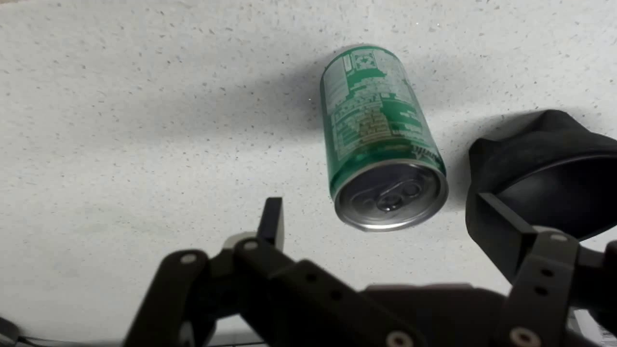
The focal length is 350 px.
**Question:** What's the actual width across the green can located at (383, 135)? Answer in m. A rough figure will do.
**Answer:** 0.05

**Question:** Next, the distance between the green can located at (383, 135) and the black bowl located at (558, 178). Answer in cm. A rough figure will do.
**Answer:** 20

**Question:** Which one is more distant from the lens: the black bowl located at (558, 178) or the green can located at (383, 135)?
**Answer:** black bowl

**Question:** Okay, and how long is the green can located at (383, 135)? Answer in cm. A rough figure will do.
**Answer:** 11

